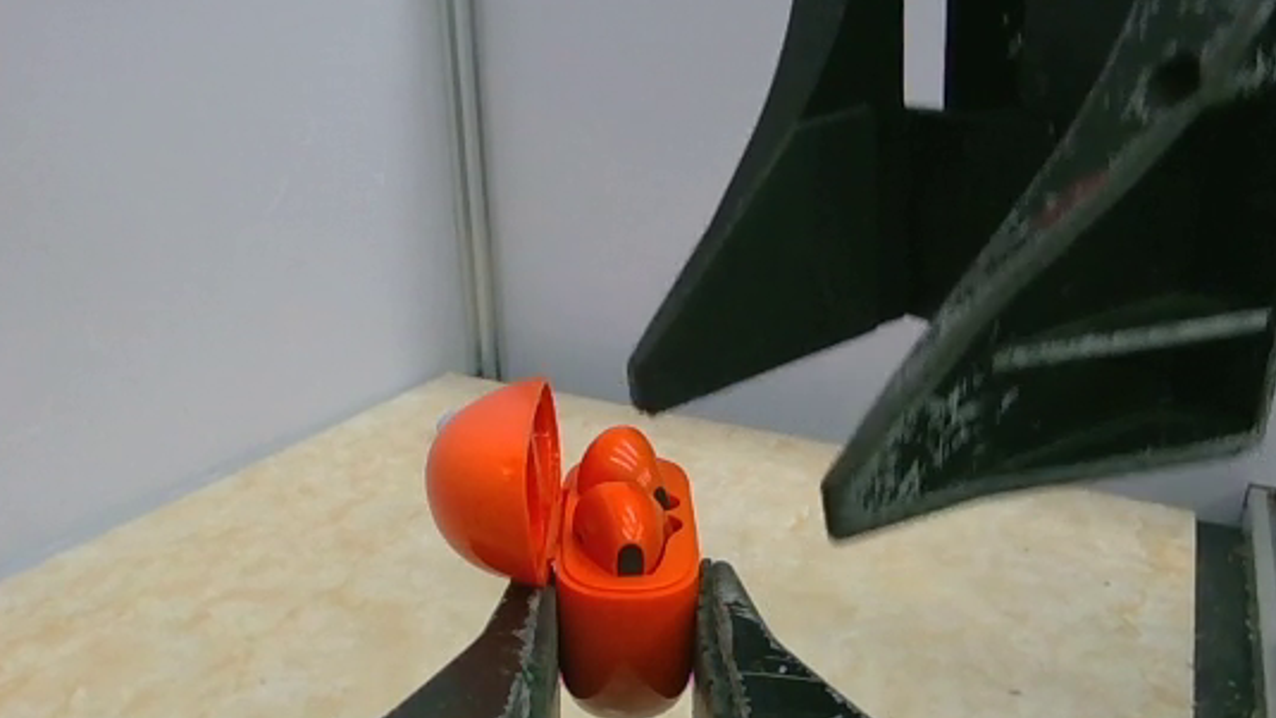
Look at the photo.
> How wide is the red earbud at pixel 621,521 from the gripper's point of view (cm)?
1.2 centimetres
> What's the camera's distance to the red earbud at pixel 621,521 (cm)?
12.4 centimetres
